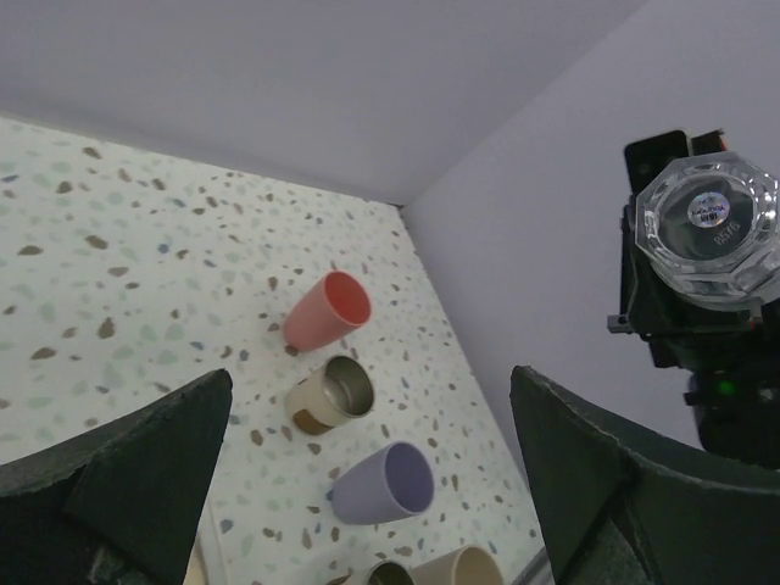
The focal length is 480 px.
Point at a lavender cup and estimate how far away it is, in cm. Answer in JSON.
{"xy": [385, 496], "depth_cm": 47.9}
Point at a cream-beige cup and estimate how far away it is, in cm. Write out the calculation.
Pixel: (329, 408)
Edges: (297, 426), (365, 372)
Size in pixels = √((365 − 297)² + (426 − 372)²) = 87 px
Physical size ≈ 10.0 cm
Depth = focal length × physical size ÷ size in pixels = 480 × 10.0 ÷ 87 = 55.2 cm
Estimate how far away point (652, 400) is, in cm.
76.5
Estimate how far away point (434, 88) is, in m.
0.762
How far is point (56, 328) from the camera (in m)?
0.431
